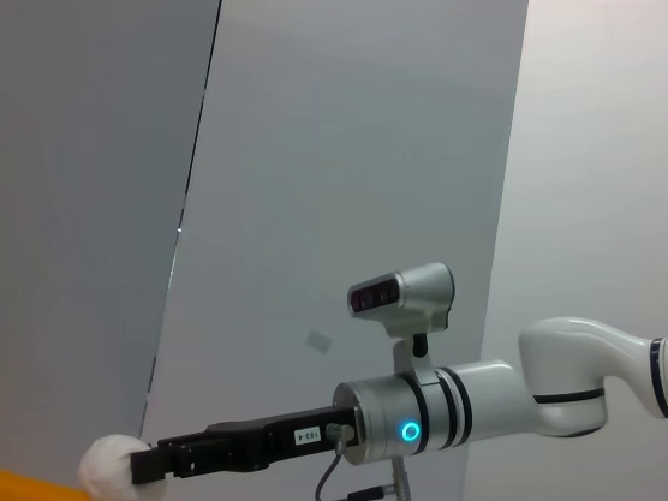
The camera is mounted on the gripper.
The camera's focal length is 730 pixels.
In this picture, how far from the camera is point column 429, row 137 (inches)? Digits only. 37.2
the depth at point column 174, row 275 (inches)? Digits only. 36.0
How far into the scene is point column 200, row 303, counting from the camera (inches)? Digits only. 35.9
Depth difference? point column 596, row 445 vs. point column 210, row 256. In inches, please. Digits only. 57.1
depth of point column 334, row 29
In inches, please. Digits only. 37.8
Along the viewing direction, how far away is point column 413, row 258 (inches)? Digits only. 36.3
